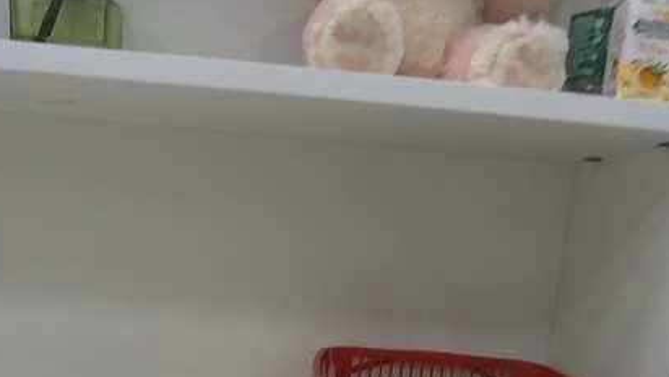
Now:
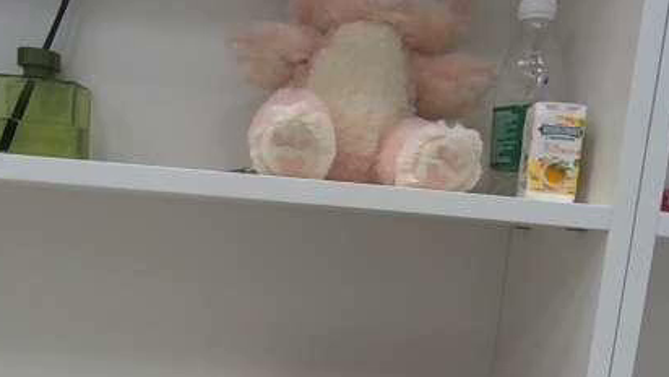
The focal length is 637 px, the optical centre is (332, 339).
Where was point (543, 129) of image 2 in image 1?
[638, 26]
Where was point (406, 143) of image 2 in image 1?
[482, 45]
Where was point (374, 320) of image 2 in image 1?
[426, 265]
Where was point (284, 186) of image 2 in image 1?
[350, 81]
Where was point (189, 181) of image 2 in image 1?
[242, 75]
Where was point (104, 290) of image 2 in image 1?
[136, 229]
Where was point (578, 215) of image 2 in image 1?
out of view
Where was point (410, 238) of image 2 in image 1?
[466, 174]
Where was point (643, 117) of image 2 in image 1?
out of view
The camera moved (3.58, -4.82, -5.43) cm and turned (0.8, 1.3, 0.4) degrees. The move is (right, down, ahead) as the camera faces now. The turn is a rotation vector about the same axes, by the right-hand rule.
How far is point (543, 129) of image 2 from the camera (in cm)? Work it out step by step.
In image 1: (638, 26)
Lens distortion: small
Without the rotation = (638, 26) rotated by (-0.8, -1.3, -0.4) degrees = (616, 38)
Parallax in y = 38 - 129 = -91 px
Pixels from centre = 38 - 339 = -301 px
Depth = (focal length × move down - pixels from centre × move ahead) / parallax = (637 × (-4.82) - (-301) × (-5.43)) / (-91) = (-3070.34 - 1634.43) / (-91) = -4704.77 / (-91) = 51.7 cm
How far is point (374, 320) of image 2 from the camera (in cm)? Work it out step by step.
In image 1: (426, 265)
Lens distortion: small
Without the rotation = (426, 265) rotated by (-0.8, -1.3, -0.4) degrees = (411, 274)
Parallax in y = 274 - 320 = -46 px
Pixels from centre = 274 - 339 = -65 px
Depth = (focal length × move down - pixels from centre × move ahead) / parallax = (637 × (-4.82) - (-65) × (-5.43)) / (-46) = (-3070.34 - 352.95) / (-46) = -3423.29 / (-46) = 74.4 cm
